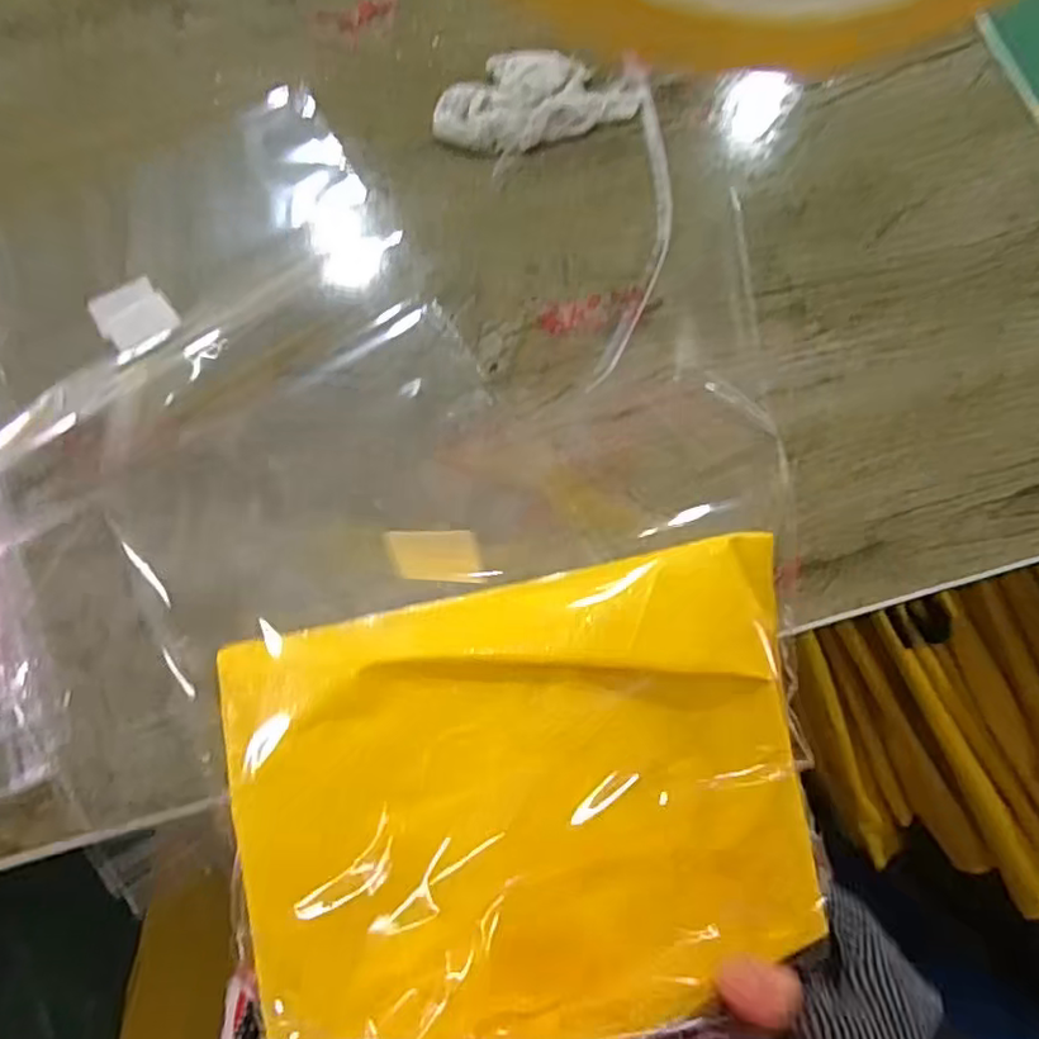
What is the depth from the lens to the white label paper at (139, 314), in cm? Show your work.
Edges: (99, 333), (168, 299)
Actual size parallel to the image plane ≈ 4.7 cm
Apparent size = √((168 - 99)² + (333 - 299)²) = 77 px
Focal length ≈ 770 px
Distance = focal length × actual size / apparent size = 770 × 4.7 / 77 = 47.0 cm
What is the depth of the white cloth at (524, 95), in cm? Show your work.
Edges: (435, 139), (632, 80)
Actual size parallel to the image plane ≈ 13.6 cm
Apparent size = √((632 - 435)² + (139 - 80)²) = 206 px
Distance = focal length × actual size / apparent size = 770 × 13.6 / 206 = 50.8 cm
